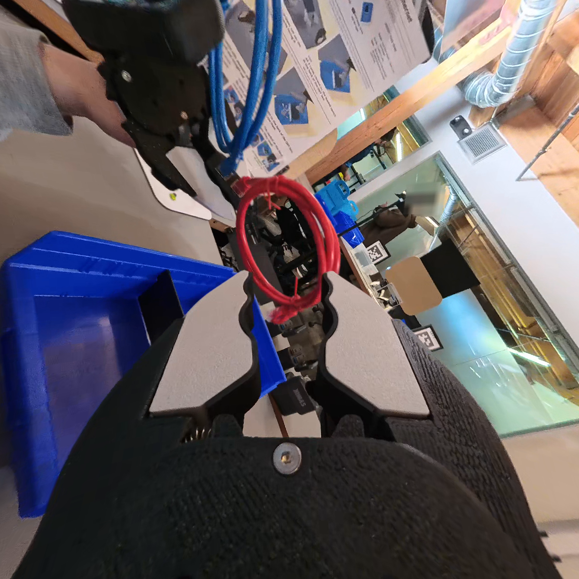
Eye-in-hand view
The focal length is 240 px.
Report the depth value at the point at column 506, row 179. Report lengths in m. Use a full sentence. The range from the camera to the point at column 506, row 179 is 3.111 metres.
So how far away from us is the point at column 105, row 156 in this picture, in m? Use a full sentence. Seen from the camera, the point at column 105, row 156 lies at a depth of 0.436 metres.
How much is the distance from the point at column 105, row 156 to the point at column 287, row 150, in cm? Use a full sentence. The distance of the point at column 105, row 156 from the point at column 287, row 150 is about 34.9 centimetres.
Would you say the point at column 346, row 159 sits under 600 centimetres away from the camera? yes
